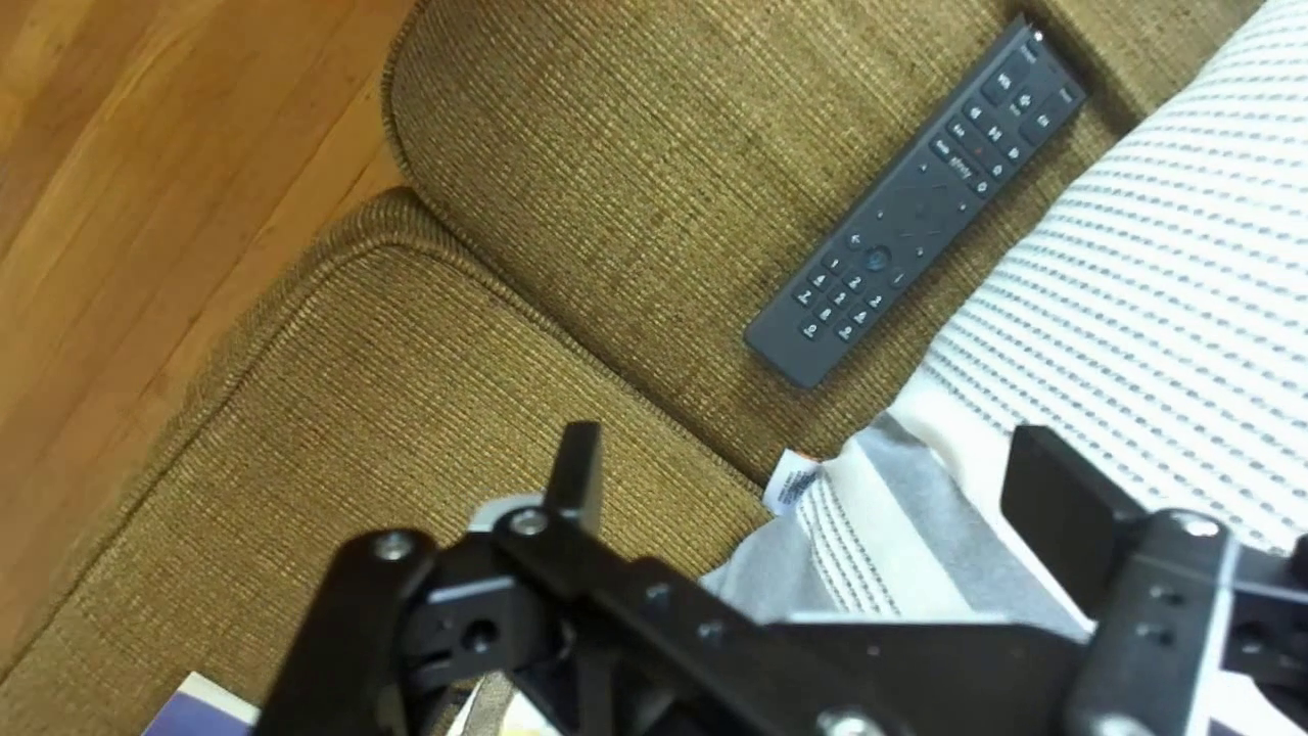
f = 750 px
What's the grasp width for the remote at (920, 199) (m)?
~0.043 m
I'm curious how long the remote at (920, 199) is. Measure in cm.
~17.6 cm
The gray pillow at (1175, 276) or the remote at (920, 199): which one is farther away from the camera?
the remote
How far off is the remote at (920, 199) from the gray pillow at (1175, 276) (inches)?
~4.1 in
